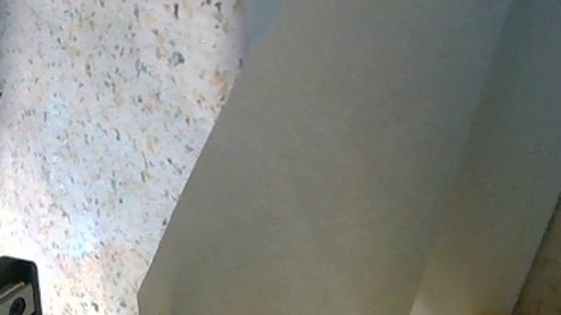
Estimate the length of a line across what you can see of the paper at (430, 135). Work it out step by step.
True span ≈ 5.0 cm
Opposite edges: (247, 63), (560, 186)
Span in the image = sqrt((560 - 247)^2 + (186 - 63)^2) = 336 px
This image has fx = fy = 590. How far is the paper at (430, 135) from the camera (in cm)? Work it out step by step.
Depth = focal length * true span / span in the image = 590 * 5.0 / 336 = 8.8 cm
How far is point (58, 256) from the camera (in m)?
0.237
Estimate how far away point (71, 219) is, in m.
0.219
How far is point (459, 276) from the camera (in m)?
0.089
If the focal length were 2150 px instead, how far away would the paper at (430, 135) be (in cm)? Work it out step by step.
Depth = focal length * true span / span in the image = 2150 * 5.0 / 336 = 32.0 cm
